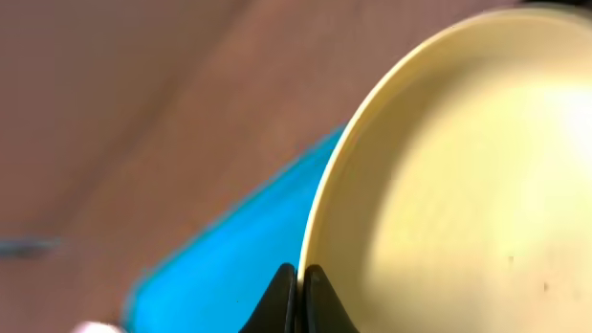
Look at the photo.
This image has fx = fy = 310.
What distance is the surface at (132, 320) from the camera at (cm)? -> 39.8cm.
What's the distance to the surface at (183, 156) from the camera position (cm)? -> 41.2cm.
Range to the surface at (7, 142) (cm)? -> 48.7cm.
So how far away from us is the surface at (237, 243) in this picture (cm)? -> 31.9cm.
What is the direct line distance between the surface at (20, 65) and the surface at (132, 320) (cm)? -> 35.5cm.
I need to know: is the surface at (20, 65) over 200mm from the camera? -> Yes.
